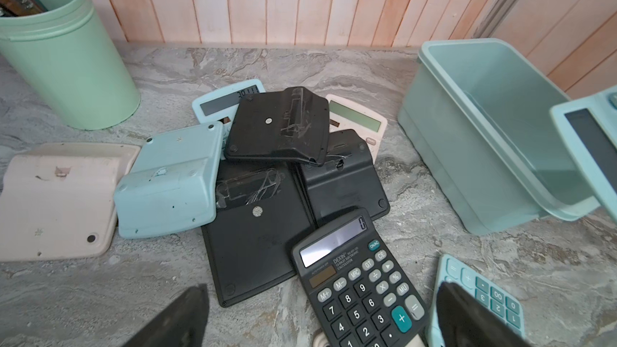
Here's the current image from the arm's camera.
| the light blue calculator at pixel x=601, y=136 along-axis offset from the jaw tips | 0.130 meters |
| fingertips → the black calculator at pixel x=365, y=299 | 0.210 meters |
| the light blue calculator at pixel x=601, y=136 up/down offset (gripper frame) | 0.008 meters up |
| the light blue calculator at pixel x=601, y=136 lateral side relative to the gripper | right |
